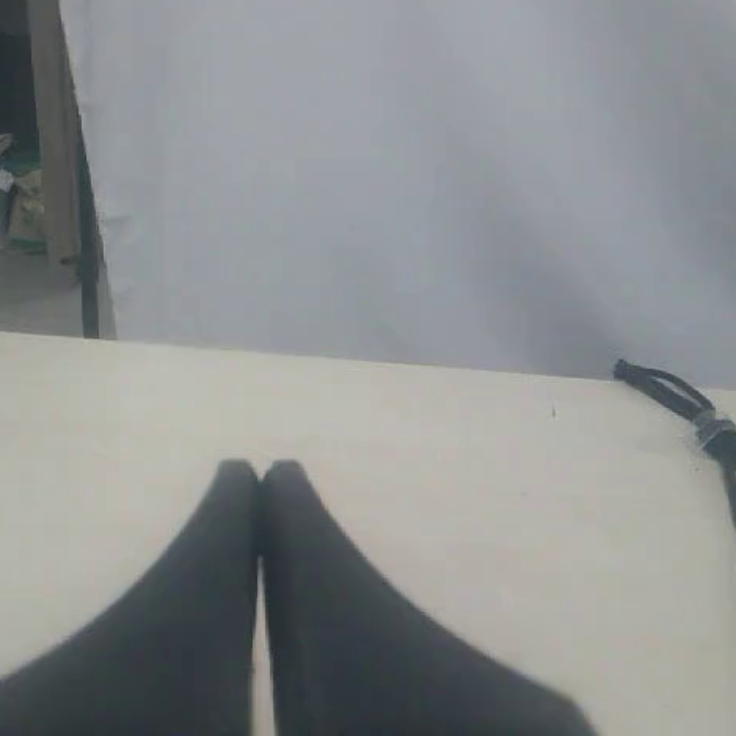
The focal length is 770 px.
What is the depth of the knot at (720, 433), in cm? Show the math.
Actual size ~ 3.3 cm
Edges: (704, 450), (732, 422)
Apparent size = sqrt((732 - 704)**2 + (450 - 422)**2) = 40 px
Distance = focal length * actual size / apparent size = 770 * 3.3 / 40 = 63.5 cm
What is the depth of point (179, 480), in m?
0.532
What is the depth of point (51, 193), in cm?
269.6
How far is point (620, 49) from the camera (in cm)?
88.0
